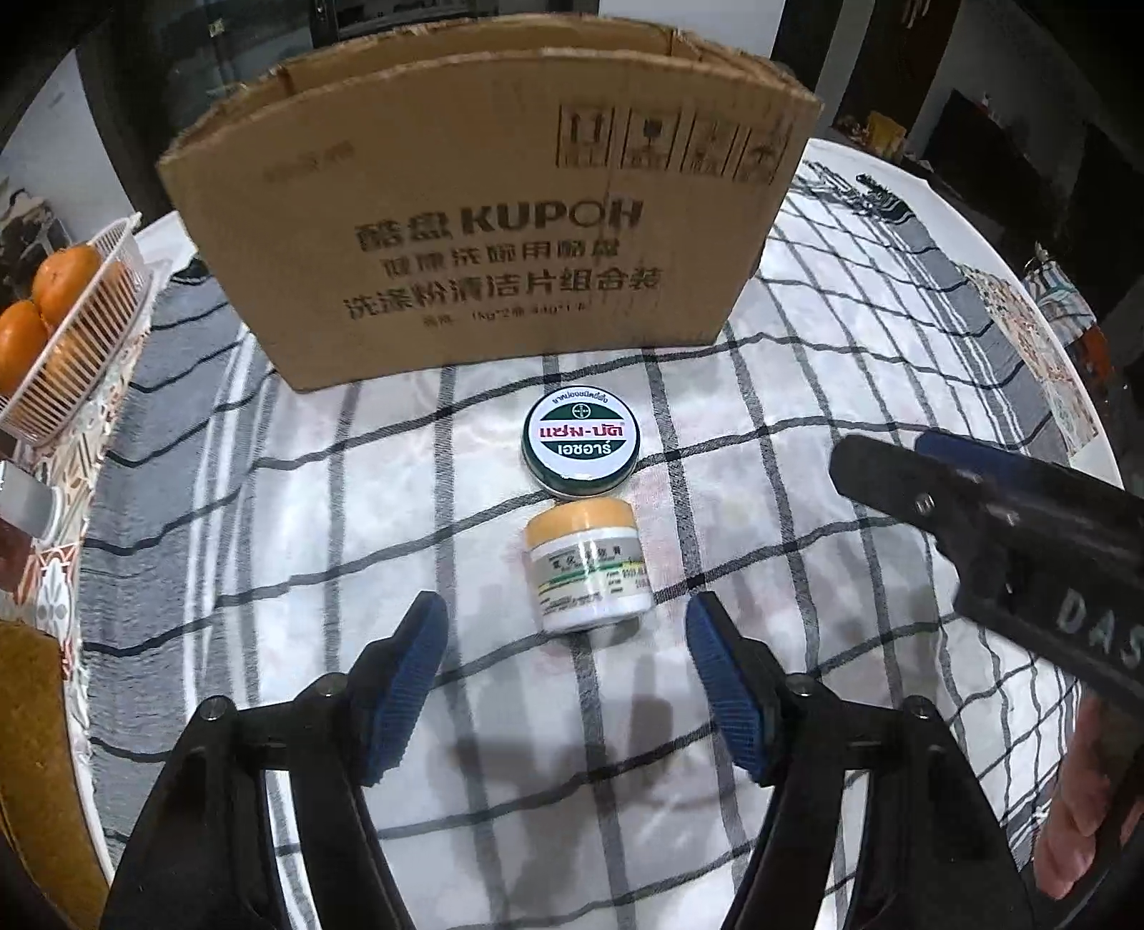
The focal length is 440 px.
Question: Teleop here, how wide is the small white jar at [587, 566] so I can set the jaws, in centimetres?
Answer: 4.1

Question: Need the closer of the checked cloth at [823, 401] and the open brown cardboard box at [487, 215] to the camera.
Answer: open brown cardboard box

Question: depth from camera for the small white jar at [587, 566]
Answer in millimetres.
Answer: 137

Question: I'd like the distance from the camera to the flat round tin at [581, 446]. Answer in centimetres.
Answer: 17.4

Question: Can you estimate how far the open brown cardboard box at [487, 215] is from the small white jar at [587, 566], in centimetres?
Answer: 12.3

